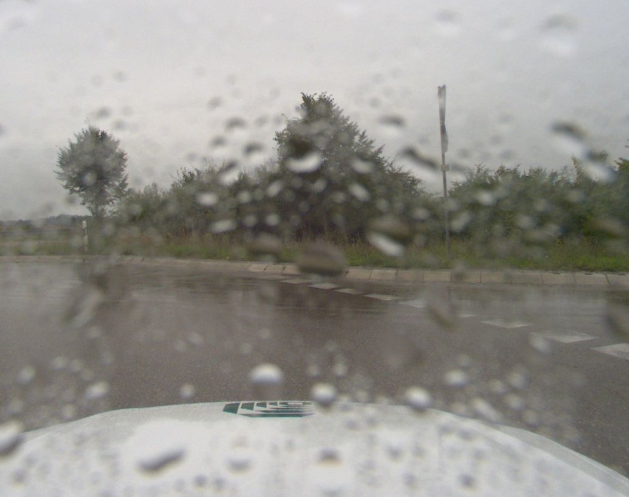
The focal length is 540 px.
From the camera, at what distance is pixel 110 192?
86.4 ft

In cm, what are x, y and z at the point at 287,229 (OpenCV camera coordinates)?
(-109, -71, 2020)

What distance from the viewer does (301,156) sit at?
1799cm

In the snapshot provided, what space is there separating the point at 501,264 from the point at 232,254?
634cm

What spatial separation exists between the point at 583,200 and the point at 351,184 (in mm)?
12138

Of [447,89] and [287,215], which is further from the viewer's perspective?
[287,215]

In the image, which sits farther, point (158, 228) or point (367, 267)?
point (158, 228)

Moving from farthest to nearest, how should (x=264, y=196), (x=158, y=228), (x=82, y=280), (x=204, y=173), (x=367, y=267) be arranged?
(x=204, y=173)
(x=158, y=228)
(x=264, y=196)
(x=82, y=280)
(x=367, y=267)

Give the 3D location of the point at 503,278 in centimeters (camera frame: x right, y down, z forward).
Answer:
(332, 50, 1016)

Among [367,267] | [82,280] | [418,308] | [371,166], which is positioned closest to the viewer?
[418,308]

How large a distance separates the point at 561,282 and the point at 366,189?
29.0 ft

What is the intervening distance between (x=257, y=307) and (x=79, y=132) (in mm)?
21372

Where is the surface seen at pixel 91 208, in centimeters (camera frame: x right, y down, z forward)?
(-1132, -197, 2622)

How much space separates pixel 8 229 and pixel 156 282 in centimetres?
2463

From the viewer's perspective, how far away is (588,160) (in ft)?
90.0

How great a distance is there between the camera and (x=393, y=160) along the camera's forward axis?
2318cm

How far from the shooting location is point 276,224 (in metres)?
21.0

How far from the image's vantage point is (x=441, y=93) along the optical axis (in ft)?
38.4

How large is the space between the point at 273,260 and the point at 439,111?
502 cm

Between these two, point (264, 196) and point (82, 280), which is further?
point (264, 196)

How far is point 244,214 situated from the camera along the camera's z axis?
810 inches

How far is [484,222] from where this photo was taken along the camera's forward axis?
60.1ft

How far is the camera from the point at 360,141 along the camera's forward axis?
2000 cm
